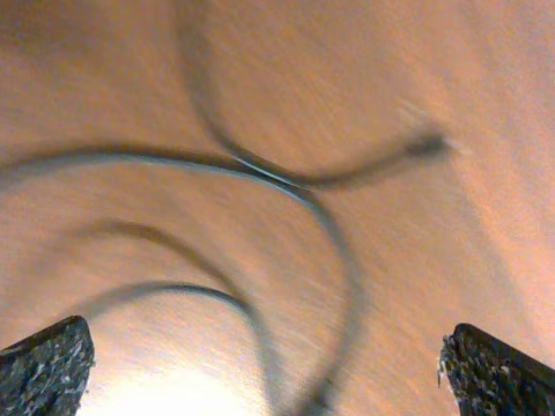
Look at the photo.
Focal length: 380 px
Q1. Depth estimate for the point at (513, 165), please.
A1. Approximately 9.3 in.

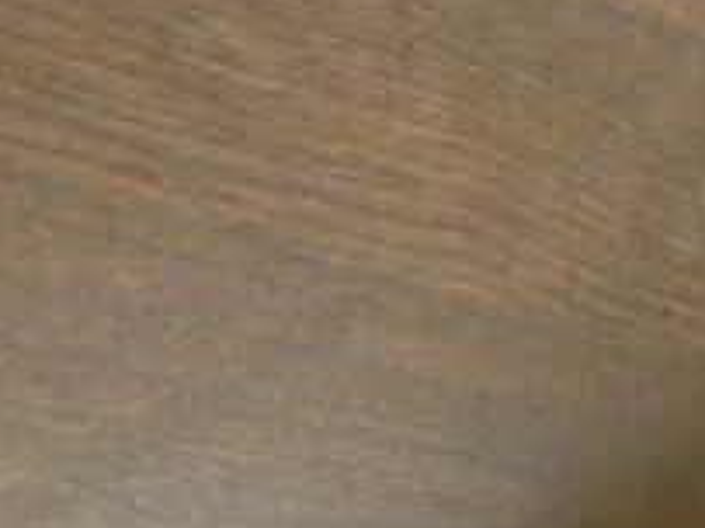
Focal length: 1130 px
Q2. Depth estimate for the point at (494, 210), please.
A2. Approximately 14.0 in.

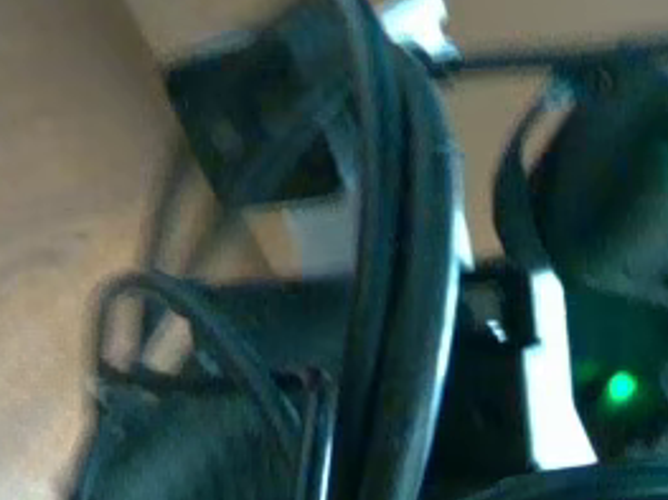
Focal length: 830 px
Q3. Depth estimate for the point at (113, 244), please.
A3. Approximately 23.5 in.

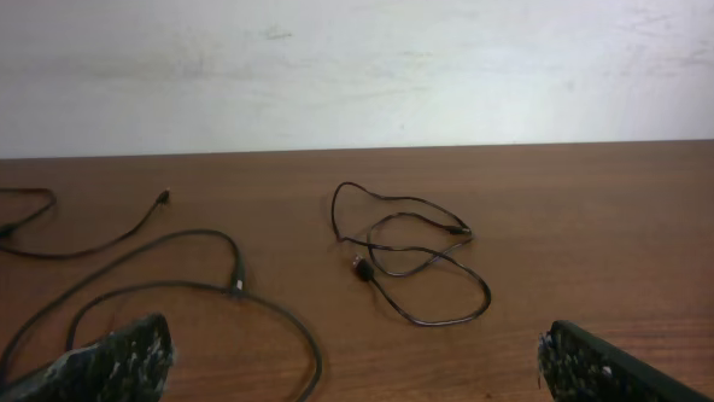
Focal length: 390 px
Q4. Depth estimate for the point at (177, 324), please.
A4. Approximately 12.5 in.

